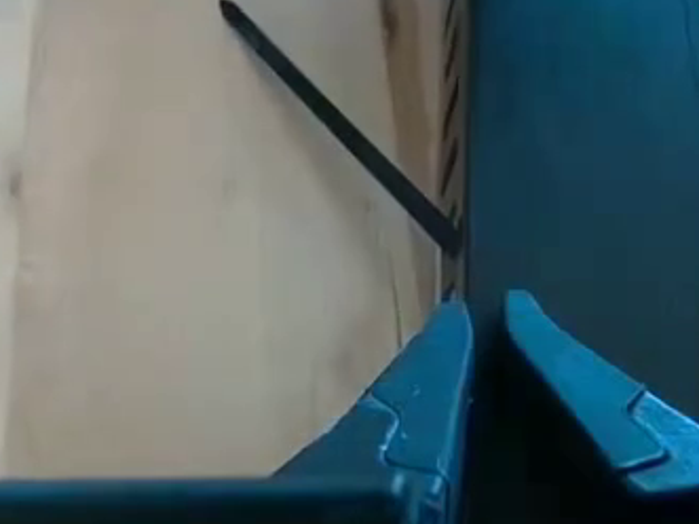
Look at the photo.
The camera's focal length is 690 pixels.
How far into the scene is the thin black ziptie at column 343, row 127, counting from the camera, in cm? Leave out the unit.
15.9
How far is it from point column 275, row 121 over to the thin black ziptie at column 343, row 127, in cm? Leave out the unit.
1.5
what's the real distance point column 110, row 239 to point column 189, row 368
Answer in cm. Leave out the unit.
3.2
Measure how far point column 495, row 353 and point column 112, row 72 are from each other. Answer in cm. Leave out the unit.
11.1
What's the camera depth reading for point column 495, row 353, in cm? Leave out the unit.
10.0
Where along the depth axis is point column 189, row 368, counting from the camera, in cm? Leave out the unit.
14.4
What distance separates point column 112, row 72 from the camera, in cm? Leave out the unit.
16.0
